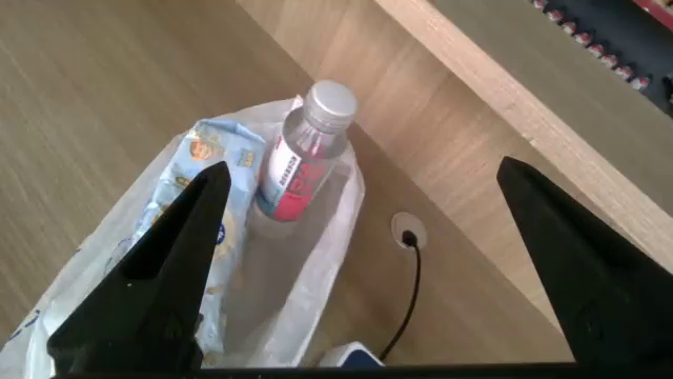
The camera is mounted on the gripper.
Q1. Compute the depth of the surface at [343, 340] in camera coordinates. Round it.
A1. It's roughly 37 centimetres from the lens.

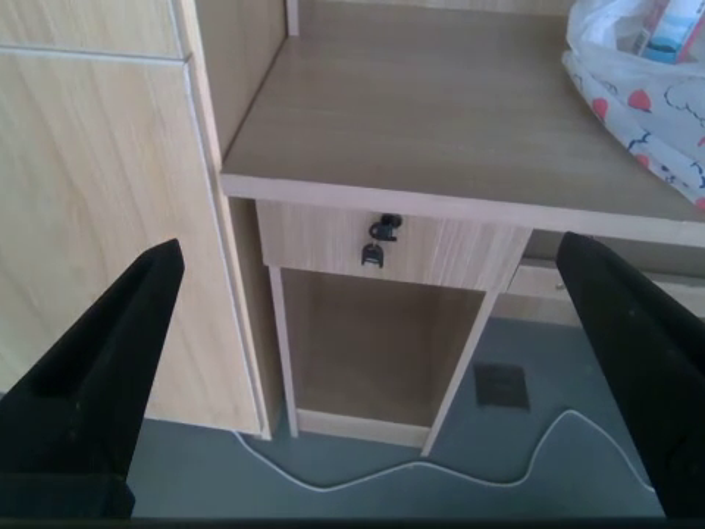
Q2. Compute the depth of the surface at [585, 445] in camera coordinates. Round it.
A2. It's roughly 98 centimetres from the lens.

